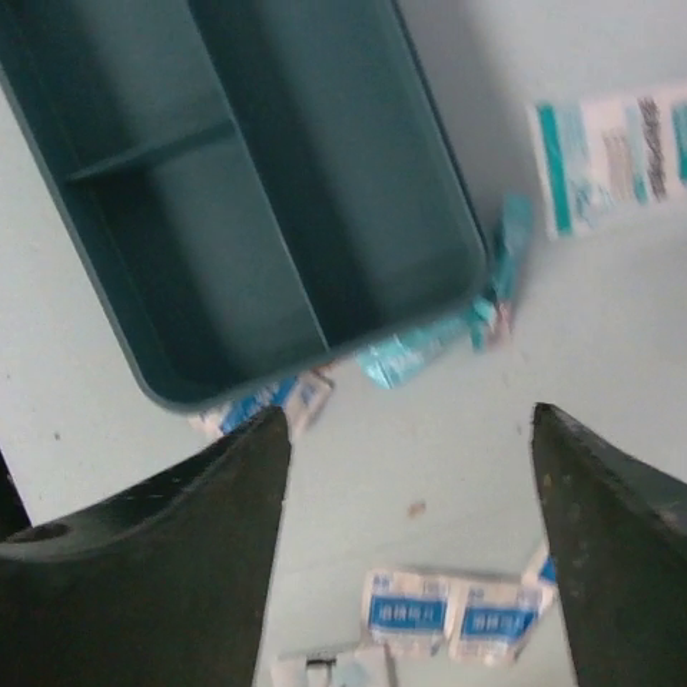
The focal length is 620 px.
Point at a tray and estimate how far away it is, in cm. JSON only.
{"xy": [229, 186], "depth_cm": 27.5}
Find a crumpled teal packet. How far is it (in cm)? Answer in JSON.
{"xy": [430, 344], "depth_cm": 29.0}
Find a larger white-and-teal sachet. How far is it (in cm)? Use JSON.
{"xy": [641, 150], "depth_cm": 28.4}
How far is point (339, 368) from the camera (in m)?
0.295
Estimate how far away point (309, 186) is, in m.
0.277
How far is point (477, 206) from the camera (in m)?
0.285
